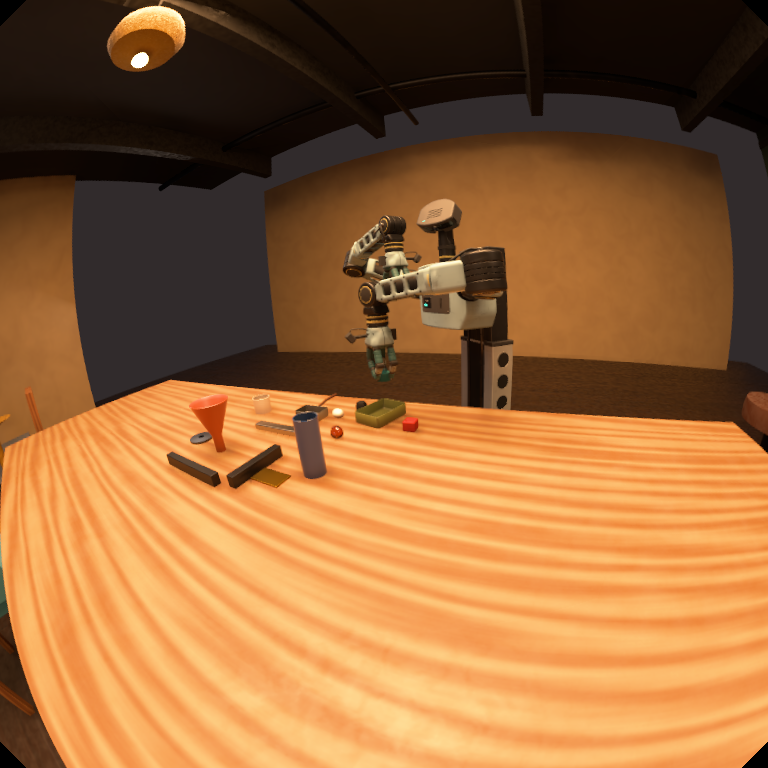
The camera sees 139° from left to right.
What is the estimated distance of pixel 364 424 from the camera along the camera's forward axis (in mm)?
867

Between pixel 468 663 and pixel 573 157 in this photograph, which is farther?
pixel 573 157

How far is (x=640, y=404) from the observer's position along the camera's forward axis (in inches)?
97.97

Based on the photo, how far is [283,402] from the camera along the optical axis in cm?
111.2

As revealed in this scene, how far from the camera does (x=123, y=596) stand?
279mm

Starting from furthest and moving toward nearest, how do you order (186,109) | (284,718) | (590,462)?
(186,109) → (590,462) → (284,718)

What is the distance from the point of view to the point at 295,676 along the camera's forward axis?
224 mm

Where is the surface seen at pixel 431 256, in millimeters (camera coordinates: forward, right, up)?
(4958, 794, 2132)

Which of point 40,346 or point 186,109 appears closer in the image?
point 186,109

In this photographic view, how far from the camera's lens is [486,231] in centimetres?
445.5

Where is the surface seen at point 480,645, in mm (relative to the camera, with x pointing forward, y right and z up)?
(252, 106, -287)

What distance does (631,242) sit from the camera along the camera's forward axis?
3482mm

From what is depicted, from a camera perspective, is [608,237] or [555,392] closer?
[555,392]

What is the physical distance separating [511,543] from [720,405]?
3.96 meters

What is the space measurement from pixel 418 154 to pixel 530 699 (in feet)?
19.86

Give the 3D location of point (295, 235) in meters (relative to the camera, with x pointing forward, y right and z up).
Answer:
(5.908, -1.840, 3.087)

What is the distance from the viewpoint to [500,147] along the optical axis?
386.7cm

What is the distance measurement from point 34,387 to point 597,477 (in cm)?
517.8

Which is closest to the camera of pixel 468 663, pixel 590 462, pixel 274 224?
pixel 468 663

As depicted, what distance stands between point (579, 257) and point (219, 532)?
17.339 ft

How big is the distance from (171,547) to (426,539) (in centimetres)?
42.9

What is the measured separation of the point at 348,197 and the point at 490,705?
20.840 feet

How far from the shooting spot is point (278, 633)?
279mm
